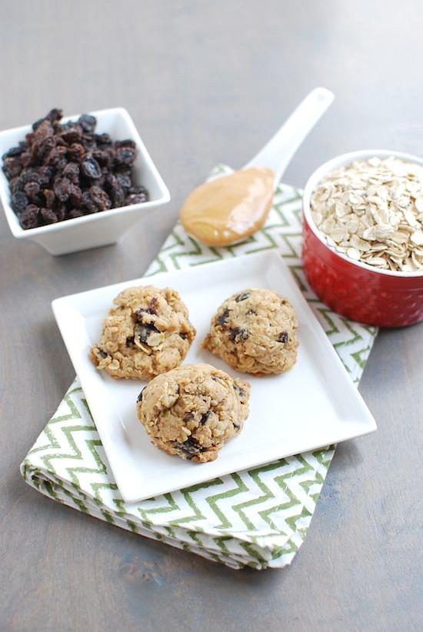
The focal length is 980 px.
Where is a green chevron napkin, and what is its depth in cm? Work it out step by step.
Position in the image: (227, 500)
Edges: (150, 534), (298, 193)
Size in the image = √((298 − 150)² + (534 − 193)²) = 372 px
True size ≈ 18.5 cm
Depth = focal length × true size ÷ size in the image = 980 × 18.5 ÷ 372 = 48.7 cm
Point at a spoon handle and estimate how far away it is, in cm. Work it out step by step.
Position in the image: (292, 133)
Edges: (265, 166), (327, 90)
Size in the image = √((327 − 265)² + (166 − 90)²) = 98 px
True size ≈ 6.2 cm
Depth = focal length × true size ÷ size in the image = 980 × 6.2 ÷ 98 = 62.0 cm
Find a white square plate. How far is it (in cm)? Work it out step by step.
Position in the image: (271, 400)
Edges: (78, 374), (357, 390)
Size in the image = √((357 − 78)² + (390 − 374)²) = 279 px
True size ≈ 14.8 cm
Depth = focal length × true size ÷ size in the image = 980 × 14.8 ÷ 279 = 52.0 cm
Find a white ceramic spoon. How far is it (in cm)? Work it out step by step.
Position in the image: (250, 186)
Edges: (198, 238), (331, 94)
Size in the image = √((331 − 198)² + (238 − 94)²) = 196 px
True size ≈ 12.0 cm
Depth = focal length × true size ÷ size in the image = 980 × 12.0 ÷ 196 = 60.0 cm
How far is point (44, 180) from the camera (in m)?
0.551
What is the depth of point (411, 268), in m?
0.514
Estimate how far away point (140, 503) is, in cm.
47.9
